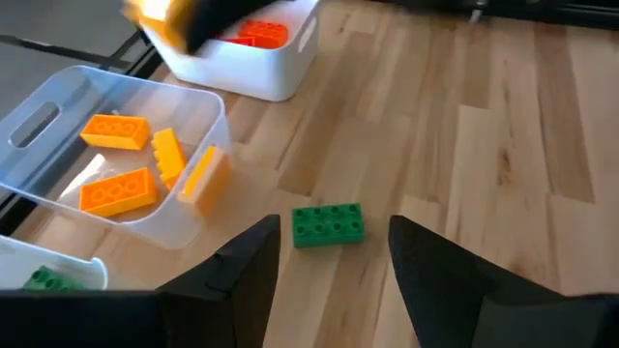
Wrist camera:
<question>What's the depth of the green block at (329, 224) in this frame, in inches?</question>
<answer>11 inches or so.</answer>
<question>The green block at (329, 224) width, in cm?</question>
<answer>Just about 4 centimeters.</answer>
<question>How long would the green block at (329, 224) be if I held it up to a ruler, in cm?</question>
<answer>Estimated 6 centimeters.</answer>
